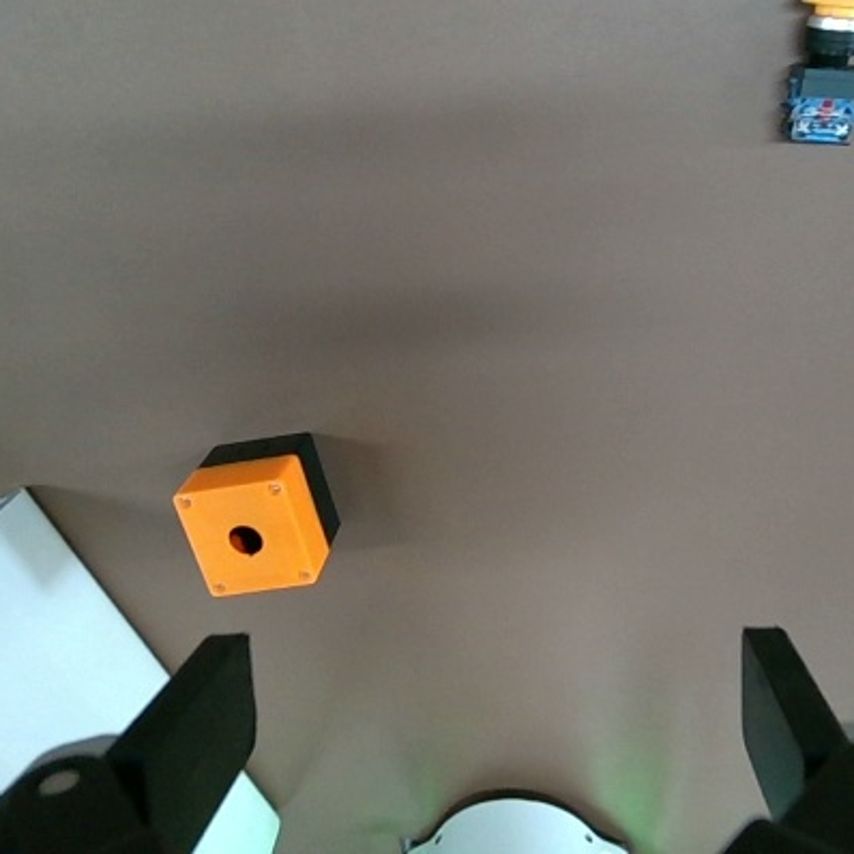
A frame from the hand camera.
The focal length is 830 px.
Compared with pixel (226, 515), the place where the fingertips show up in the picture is lower.
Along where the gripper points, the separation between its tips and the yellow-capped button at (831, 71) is 0.296 metres.
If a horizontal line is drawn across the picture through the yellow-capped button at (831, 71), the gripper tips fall below it.
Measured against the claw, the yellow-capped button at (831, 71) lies right.
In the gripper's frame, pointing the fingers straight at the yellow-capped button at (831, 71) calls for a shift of 0.162 metres right and 0.170 metres up.
